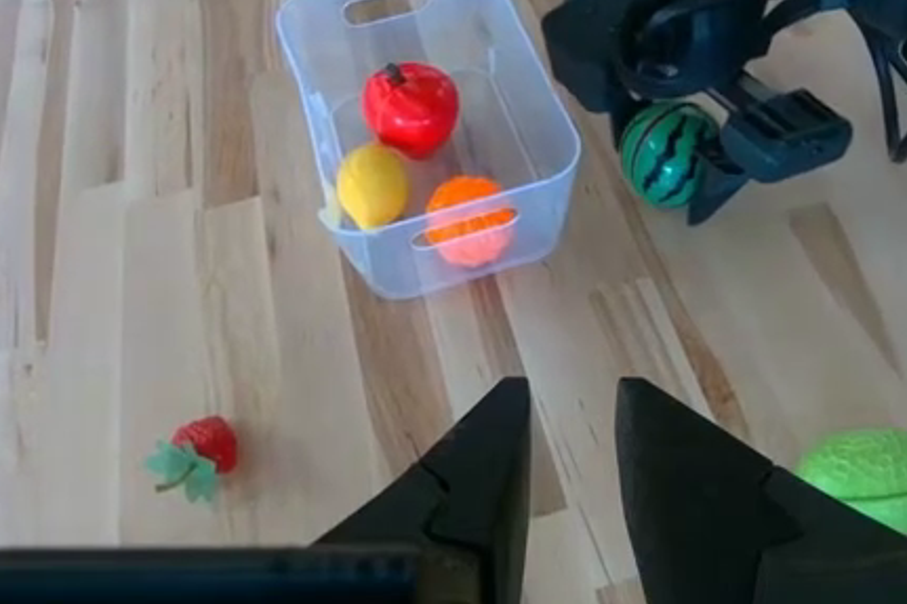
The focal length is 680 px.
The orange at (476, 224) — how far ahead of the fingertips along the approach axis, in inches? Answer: 9.7 in or so.
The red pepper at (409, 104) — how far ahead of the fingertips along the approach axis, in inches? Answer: 12.8 in or so.
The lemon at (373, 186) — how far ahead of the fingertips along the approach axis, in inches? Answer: 11.4 in or so.
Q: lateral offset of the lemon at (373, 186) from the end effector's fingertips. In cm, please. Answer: That's 9.6 cm to the left.
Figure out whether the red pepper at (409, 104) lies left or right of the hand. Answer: Easy: left.
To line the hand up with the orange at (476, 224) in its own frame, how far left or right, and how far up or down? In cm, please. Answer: Shift 3.5 cm to the left and 3.0 cm down.
